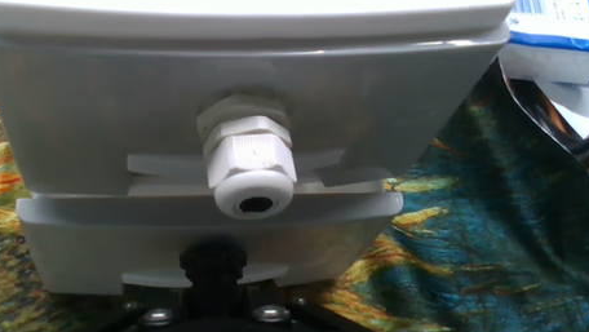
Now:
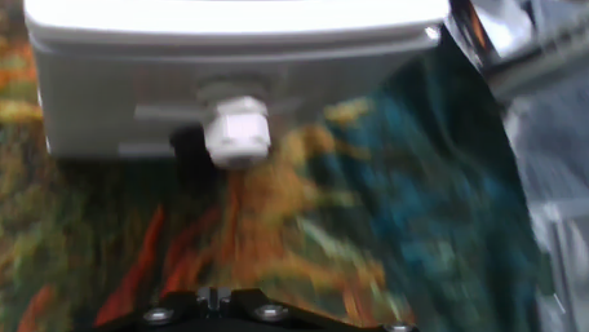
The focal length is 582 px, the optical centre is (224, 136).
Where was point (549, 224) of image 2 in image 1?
out of view
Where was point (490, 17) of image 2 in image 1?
[569, 110]
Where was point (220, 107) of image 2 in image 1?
[224, 130]
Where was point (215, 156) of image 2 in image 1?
[219, 194]
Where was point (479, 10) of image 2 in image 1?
[556, 103]
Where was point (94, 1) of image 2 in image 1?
out of view
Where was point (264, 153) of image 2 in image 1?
[286, 190]
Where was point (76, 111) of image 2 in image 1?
[55, 167]
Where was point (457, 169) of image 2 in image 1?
[570, 287]
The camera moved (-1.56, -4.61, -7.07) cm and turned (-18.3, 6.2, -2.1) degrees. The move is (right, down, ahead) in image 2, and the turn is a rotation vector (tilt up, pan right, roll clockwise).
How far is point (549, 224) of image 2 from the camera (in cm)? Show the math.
Same point in image 1: out of view, so can't triangulate
Estimated depth: about 44.2 cm
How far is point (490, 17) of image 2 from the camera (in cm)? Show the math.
Same point in image 1: (569, 110)
Lens distortion: small
Without the rotation = (569, 110) rotated by (18.3, -6.2, 2.1) degrees = (511, -66)
Shift in y = -66 - 17 = -83 px
Pixels from centre = -66 - 136 = -202 px
Depth = (focal length * move down - pixels from centre * move ahead) / shift = (582 * (-4.61) - (-202) * (-7.07)) / (-83) = (-2683.02 - 1428.14) / (-83) = -4111.16 / (-83) = 49.5 cm
